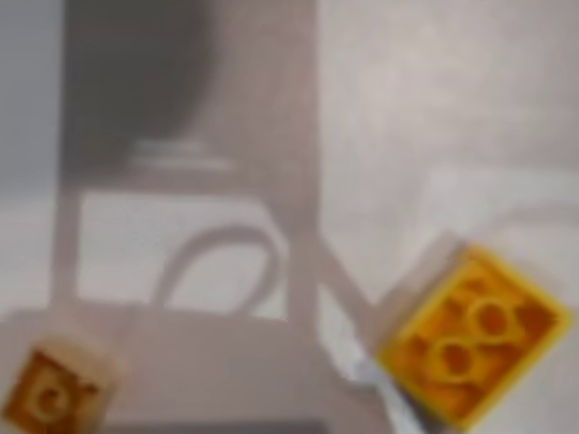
The camera sees the spot at pixel (368, 57) at a depth of 14.9cm.
Along the camera's viewing axis, the spot at pixel (122, 113) is 15.1cm out.
From the viewpoint of this photo, the spot at pixel (367, 322) is 14.8cm away.
From the viewpoint of this photo, the spot at pixel (309, 158) is 14.9cm away.
